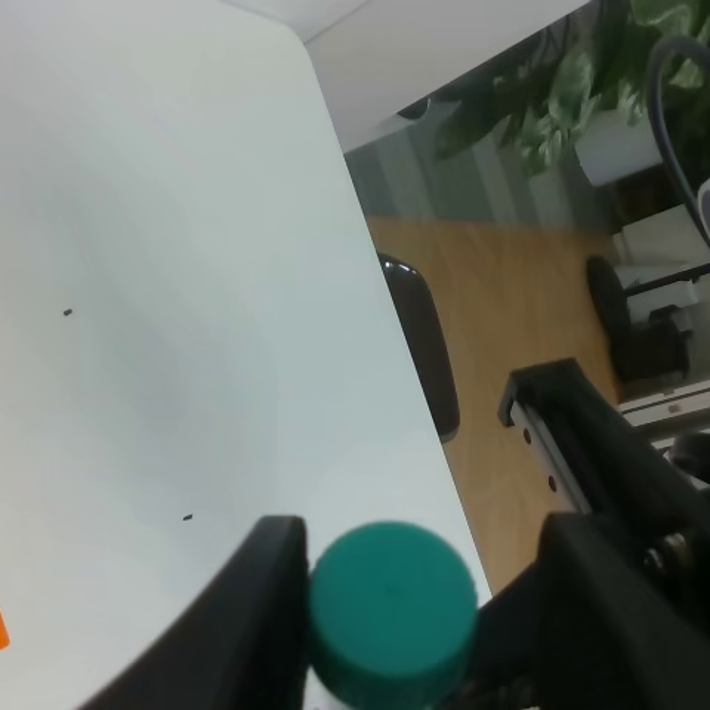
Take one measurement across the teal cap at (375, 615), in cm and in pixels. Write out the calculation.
Real size: about 1.9 cm
Edge pixels: (309, 615), (477, 615)
Size in the image = 477 - 309 = 168 px
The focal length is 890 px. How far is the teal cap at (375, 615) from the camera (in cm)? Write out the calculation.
Depth = focal length * real size / size in the image = 890 * 1.9 / 168 = 10.1 cm
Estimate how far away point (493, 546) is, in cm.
232.2
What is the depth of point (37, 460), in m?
0.344
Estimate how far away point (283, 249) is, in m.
0.515
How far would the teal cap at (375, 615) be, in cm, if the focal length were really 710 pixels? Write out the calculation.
Depth = focal length * real size / size in the image = 710 * 1.9 / 168 = 8.0 cm
